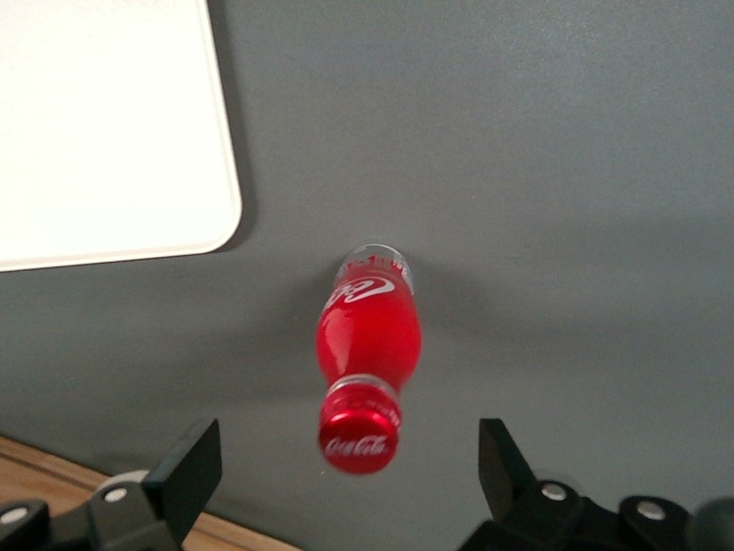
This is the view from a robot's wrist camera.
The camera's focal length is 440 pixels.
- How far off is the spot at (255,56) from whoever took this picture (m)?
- 0.273 m
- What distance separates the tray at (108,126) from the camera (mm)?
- 284 mm
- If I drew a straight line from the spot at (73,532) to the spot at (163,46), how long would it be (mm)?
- 273 mm
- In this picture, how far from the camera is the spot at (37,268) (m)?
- 0.312 m
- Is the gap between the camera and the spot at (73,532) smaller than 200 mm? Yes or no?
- yes
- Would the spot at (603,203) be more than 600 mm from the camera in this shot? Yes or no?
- no
